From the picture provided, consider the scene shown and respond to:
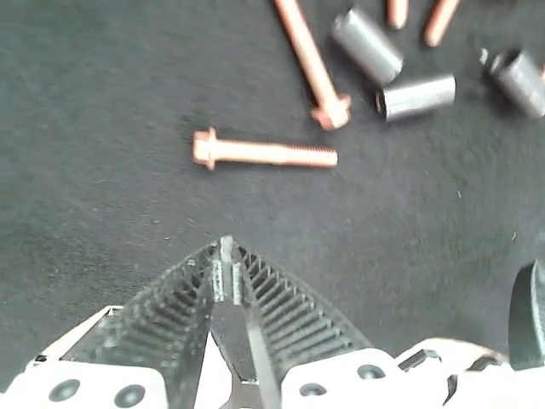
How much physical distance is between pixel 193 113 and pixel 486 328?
0.746 ft

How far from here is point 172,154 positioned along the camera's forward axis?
200 mm

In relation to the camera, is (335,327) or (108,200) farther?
(108,200)

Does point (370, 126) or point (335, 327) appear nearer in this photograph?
point (335, 327)

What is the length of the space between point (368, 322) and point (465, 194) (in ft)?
0.323

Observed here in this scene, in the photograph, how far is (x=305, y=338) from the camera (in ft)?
0.287

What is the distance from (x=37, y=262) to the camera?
0.227 metres

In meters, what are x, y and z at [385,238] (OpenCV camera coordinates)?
(0.069, 0.022, 0.222)

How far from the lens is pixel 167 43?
0.582 feet

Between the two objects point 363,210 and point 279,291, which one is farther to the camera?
point 363,210

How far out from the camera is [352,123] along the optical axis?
0.193 metres

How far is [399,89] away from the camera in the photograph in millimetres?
180

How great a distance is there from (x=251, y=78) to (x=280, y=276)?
0.109 metres

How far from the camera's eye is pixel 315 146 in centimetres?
19.8

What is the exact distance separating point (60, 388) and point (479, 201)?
21.4cm

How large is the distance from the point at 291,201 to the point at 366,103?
63 mm

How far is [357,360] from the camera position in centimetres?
7.9

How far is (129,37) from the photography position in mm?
176

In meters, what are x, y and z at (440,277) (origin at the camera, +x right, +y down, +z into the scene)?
(0.107, 0.047, 0.235)

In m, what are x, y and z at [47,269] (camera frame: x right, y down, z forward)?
(-0.127, 0.041, 0.229)

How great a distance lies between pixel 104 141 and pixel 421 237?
7.08 inches
